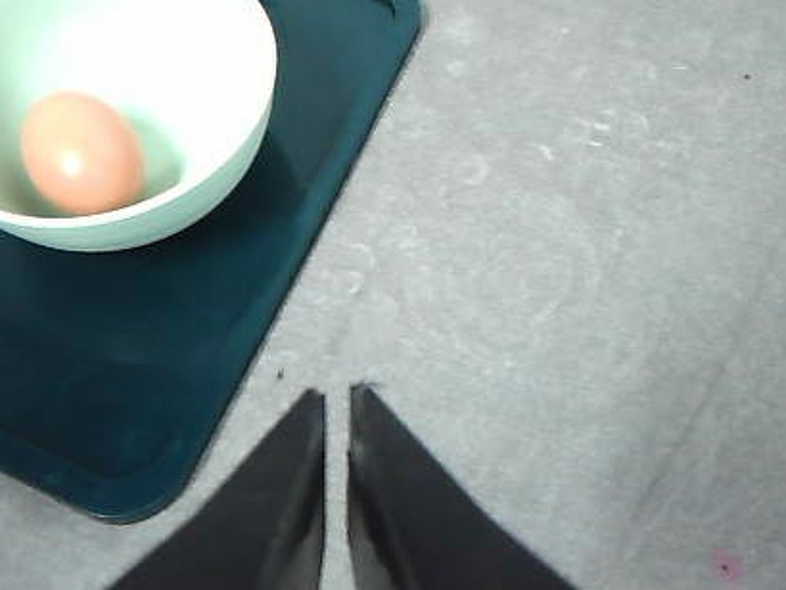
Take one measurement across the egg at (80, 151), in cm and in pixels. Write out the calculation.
Actual size ≈ 4.3 cm
Opposite edges: (24, 163), (139, 140)
Size in the image = sqrt((139 - 24)^2 + (163 - 140)^2) = 117 px
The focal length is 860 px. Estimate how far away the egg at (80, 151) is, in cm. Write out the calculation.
Depth = focal length * actual size / size in the image = 860 * 4.3 / 117 = 31.6 cm
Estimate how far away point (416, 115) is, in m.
0.38
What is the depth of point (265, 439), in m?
0.11
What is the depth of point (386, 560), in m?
0.08
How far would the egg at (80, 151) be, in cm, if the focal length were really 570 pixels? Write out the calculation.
Depth = focal length * actual size / size in the image = 570 * 4.3 / 117 = 20.9 cm
